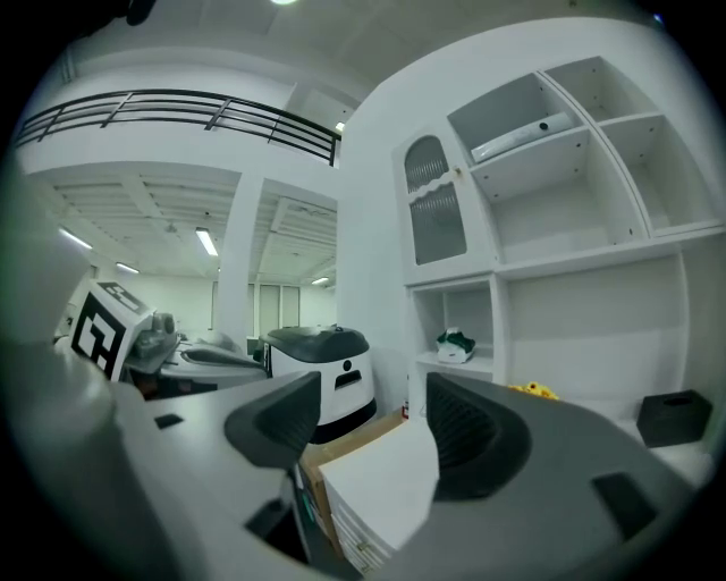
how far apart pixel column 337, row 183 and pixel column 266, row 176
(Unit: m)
0.76
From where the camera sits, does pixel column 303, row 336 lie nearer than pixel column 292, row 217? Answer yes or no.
Yes.
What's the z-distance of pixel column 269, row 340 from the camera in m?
0.80
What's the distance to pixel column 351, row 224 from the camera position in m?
1.46
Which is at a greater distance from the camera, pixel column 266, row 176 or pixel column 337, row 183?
pixel column 337, row 183
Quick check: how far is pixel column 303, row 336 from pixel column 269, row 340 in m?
0.21
